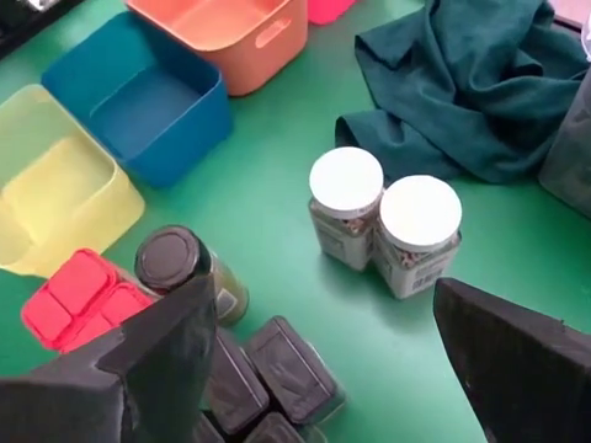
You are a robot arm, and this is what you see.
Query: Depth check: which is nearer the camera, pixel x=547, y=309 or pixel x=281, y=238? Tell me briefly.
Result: It's pixel x=547, y=309.
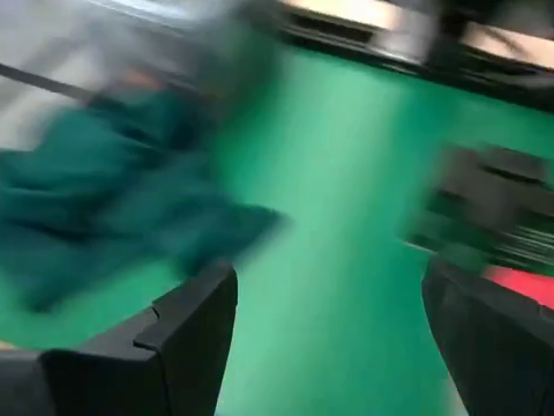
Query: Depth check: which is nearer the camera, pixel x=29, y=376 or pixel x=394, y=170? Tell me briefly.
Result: It's pixel x=29, y=376.
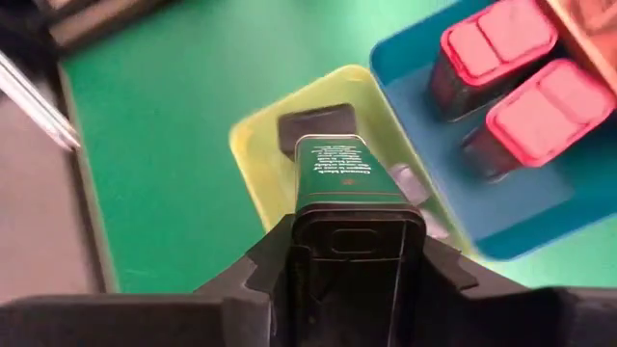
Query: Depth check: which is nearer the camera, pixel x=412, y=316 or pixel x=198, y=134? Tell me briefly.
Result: It's pixel x=412, y=316.
